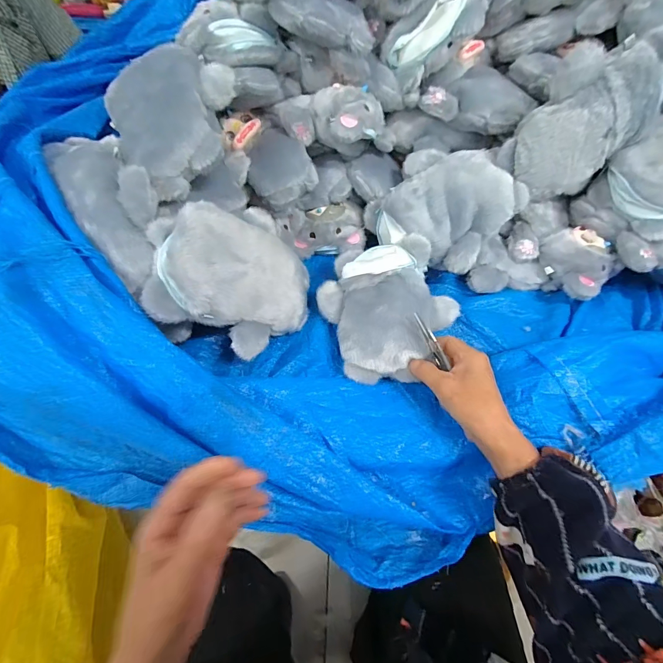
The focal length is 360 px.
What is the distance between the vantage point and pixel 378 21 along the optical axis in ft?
1.47

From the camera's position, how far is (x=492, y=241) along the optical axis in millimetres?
495

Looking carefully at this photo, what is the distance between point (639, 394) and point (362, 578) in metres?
0.35

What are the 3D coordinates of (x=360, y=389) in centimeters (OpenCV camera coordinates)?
(3.4, 6.6, 40.0)

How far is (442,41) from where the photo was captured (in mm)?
430

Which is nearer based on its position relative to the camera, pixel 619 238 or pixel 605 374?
pixel 605 374

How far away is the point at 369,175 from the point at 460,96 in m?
0.15

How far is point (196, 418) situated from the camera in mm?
333

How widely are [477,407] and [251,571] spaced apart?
0.36 meters

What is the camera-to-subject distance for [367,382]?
1.317 ft

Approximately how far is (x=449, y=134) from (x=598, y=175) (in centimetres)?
20.1

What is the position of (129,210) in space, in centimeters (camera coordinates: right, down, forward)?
(-19.8, -11.8, 36.0)

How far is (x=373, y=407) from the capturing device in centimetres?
39.1

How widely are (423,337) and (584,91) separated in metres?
0.31

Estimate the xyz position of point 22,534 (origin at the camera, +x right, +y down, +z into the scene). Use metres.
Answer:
(-0.536, 0.355, 0.635)

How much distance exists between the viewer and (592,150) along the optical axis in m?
0.41

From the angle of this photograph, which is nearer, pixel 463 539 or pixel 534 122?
pixel 463 539

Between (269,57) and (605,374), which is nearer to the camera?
(605,374)

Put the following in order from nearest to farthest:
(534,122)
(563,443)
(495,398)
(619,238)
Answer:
(495,398) → (563,443) → (534,122) → (619,238)

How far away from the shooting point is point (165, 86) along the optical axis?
15.06 inches

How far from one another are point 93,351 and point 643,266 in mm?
622

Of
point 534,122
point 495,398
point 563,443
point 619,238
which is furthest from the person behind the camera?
point 619,238

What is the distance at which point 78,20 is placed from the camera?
4.116 ft
